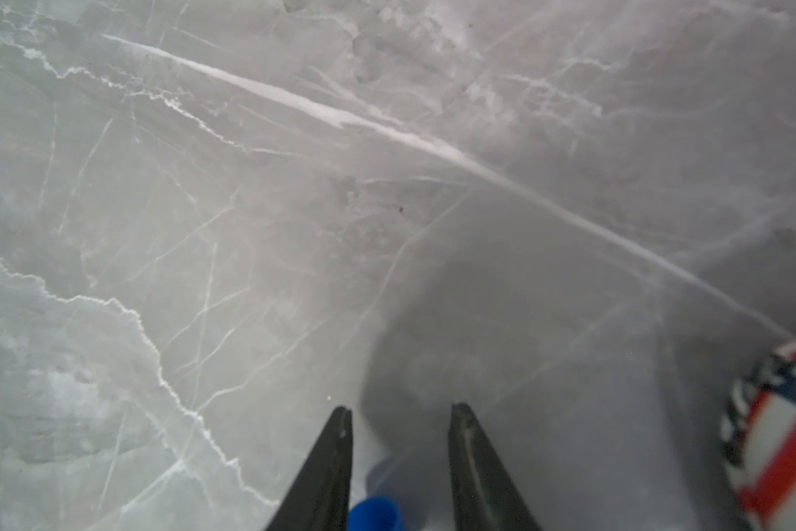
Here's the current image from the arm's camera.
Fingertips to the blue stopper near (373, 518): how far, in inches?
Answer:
0.9 inches.
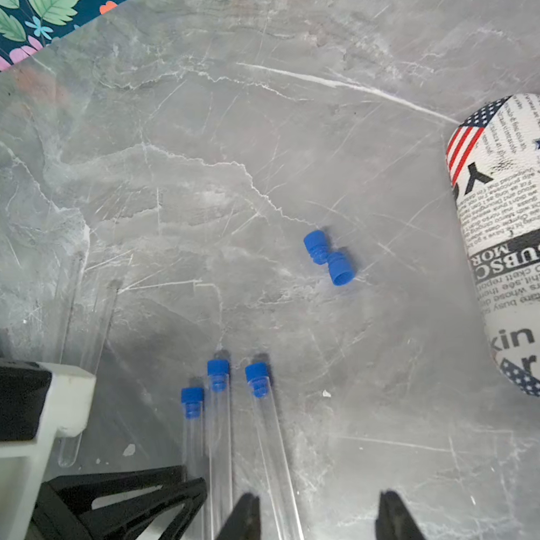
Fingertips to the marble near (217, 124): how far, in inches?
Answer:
13.4 inches.
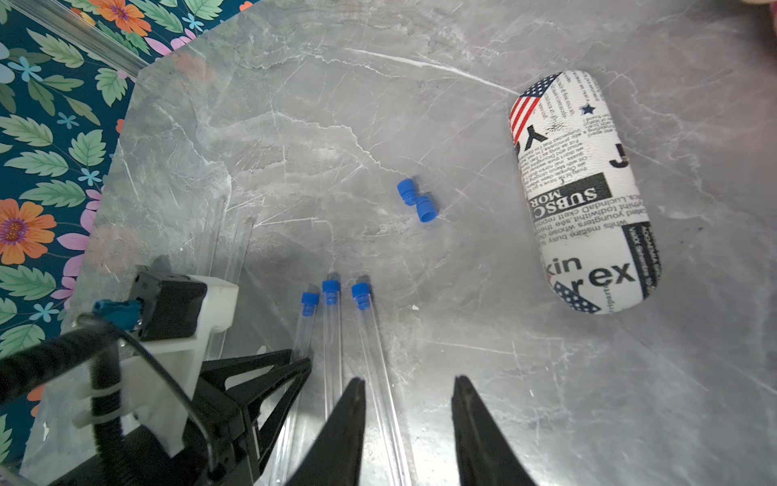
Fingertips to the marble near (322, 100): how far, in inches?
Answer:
13.3 inches.
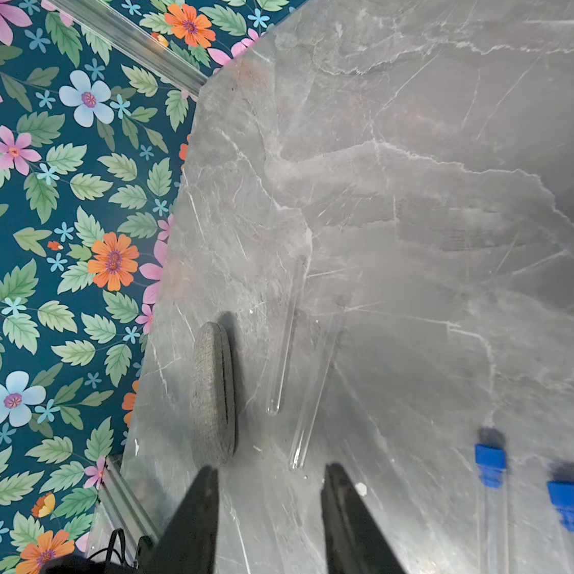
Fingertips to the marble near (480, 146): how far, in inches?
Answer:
10.7 inches.
